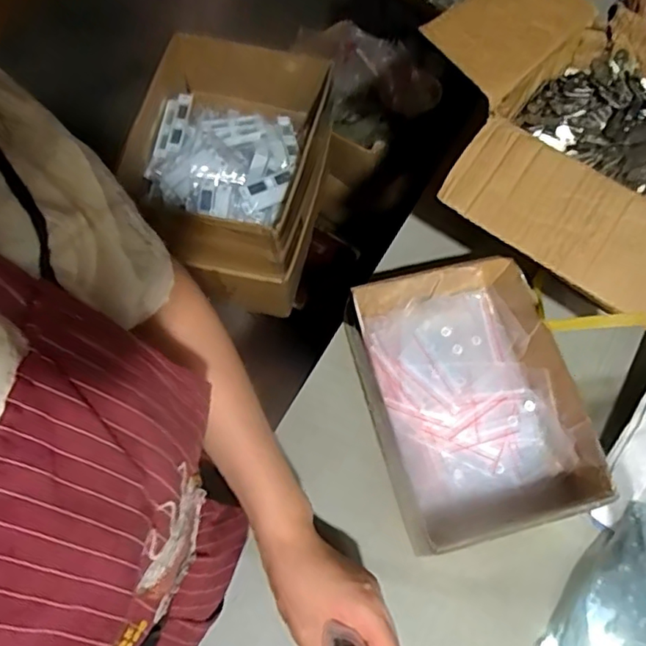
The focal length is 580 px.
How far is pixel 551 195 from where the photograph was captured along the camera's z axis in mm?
506

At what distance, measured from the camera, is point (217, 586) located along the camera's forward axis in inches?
16.91

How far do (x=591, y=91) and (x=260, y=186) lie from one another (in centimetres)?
41.9

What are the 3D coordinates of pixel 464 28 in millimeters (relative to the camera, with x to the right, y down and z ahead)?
(135, -282, 554)

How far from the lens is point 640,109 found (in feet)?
2.024

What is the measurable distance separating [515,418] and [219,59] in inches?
25.83

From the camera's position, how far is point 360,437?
0.594 m

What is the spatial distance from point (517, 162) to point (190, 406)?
14.09 inches

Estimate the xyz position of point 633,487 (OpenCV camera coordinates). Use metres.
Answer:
(0.297, 0.158, 0.553)

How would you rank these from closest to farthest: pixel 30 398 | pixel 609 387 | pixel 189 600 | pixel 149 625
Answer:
pixel 30 398 → pixel 149 625 → pixel 189 600 → pixel 609 387

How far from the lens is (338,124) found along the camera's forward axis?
1.023 meters

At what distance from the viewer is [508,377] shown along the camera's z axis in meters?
0.588

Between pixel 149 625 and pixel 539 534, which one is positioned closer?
pixel 149 625

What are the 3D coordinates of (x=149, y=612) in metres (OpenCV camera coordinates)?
(-0.099, 0.166, 0.331)

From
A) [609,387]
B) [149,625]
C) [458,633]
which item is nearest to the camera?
[149,625]

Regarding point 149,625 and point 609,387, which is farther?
point 609,387

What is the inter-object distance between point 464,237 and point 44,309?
0.517 metres

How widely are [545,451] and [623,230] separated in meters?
0.221

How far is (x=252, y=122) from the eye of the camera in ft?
2.814

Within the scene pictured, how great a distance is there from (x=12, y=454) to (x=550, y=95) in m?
0.630

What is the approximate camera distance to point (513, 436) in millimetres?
570

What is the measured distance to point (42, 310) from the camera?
25.1cm

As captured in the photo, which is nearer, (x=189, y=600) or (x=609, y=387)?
(x=189, y=600)
